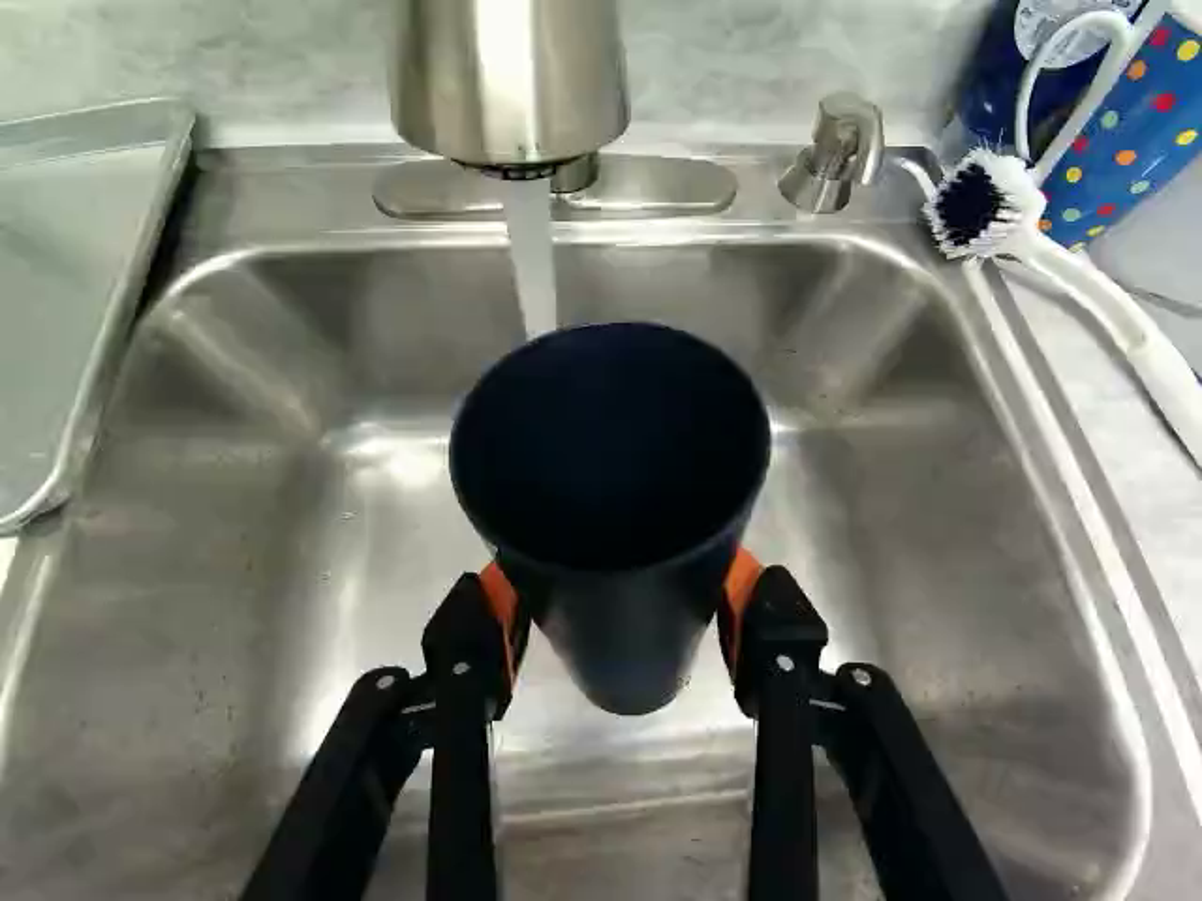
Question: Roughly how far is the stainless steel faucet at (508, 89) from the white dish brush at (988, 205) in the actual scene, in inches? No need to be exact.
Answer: ~14 inches

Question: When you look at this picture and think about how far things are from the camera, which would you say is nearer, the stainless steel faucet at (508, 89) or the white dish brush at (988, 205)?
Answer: The closer one is the stainless steel faucet.

